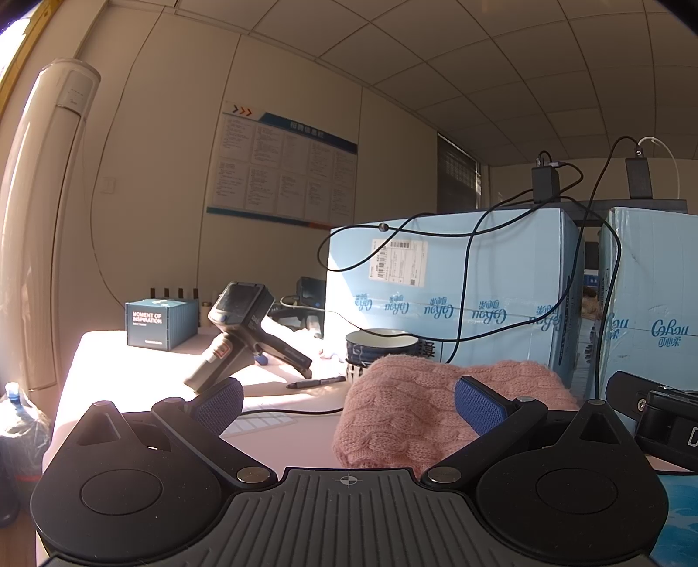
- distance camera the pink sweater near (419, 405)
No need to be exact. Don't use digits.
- twenty-five centimetres
